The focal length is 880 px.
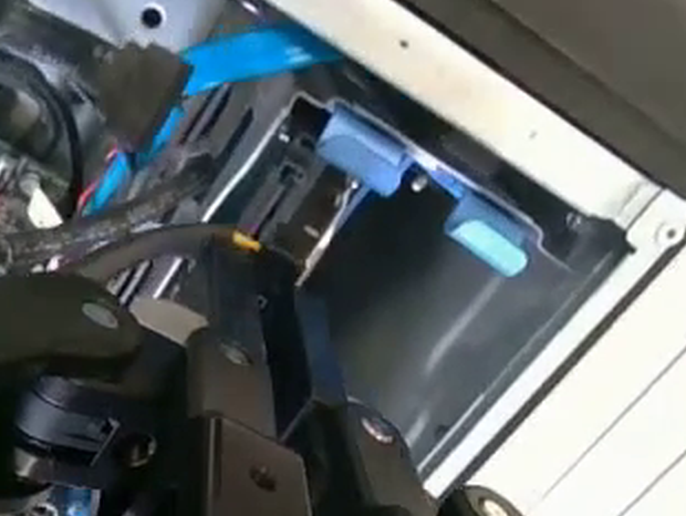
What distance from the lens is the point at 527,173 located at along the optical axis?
0.162 metres

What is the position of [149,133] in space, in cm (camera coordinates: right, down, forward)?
(-2.7, -1.7, 12.3)

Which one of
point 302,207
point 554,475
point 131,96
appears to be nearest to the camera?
point 131,96

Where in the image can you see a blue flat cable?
(237, 58)

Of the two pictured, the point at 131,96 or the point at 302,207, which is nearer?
the point at 131,96

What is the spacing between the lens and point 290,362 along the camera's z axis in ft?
0.464

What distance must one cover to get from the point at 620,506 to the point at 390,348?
0.219m

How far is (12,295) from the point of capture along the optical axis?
102 mm

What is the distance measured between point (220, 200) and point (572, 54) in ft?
0.237

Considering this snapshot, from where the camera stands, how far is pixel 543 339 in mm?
183

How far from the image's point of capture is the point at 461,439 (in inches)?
7.44

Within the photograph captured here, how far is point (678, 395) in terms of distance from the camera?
0.385m

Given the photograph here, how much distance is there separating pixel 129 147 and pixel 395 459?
0.057 meters

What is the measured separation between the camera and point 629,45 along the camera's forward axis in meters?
0.154

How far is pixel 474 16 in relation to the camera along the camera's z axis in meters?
0.149

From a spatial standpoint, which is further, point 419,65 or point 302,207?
point 302,207

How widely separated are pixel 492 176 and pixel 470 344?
5.3 centimetres

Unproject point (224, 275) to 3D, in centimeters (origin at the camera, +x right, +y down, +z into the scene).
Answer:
(-2.0, 0.3, 14.8)
